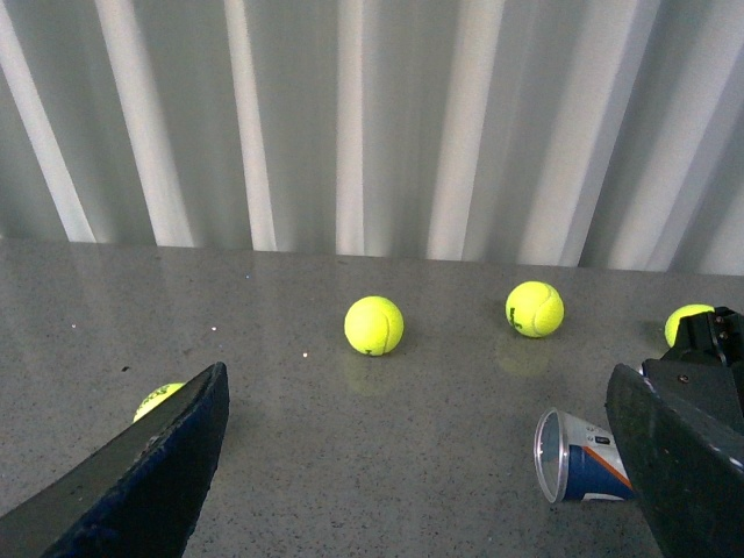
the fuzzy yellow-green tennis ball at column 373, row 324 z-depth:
51 centimetres
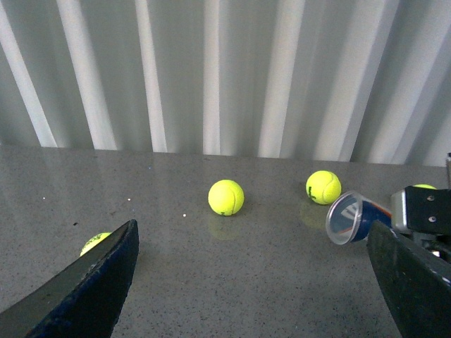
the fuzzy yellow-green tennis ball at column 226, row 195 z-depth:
51 centimetres
